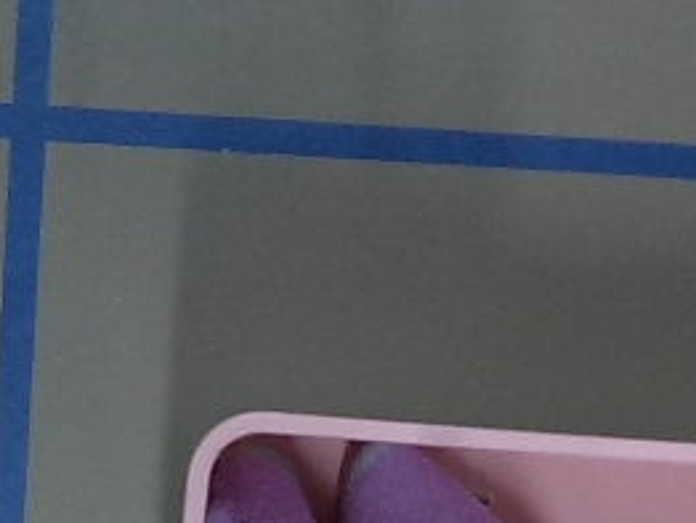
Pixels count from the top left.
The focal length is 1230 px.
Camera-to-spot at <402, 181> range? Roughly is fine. 14 in
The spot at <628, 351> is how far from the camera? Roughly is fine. 15 in
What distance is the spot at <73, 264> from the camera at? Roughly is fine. 14 in
